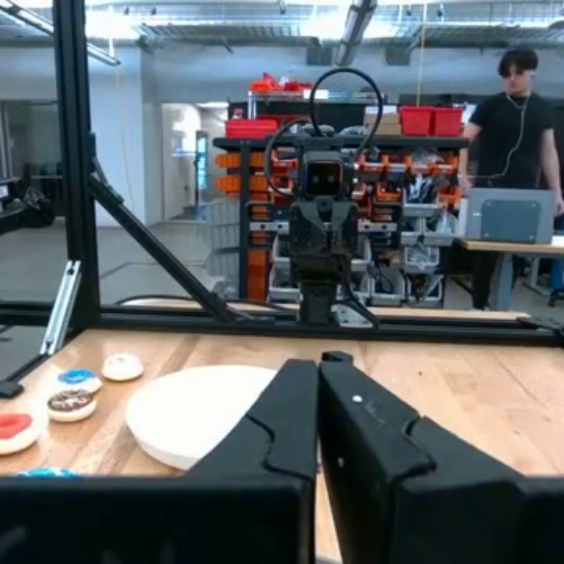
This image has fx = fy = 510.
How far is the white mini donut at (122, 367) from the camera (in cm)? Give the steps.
True span ≈ 5.0 cm
Opposite edges: (102, 366), (143, 366)
Apparent span = 143 − 102 = 41 px
Distance = focal length × true span ÷ apparent span = 510 × 5.0 ÷ 41 = 62.2 cm
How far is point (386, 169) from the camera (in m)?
2.185
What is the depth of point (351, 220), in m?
0.596
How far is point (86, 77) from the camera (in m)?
0.714
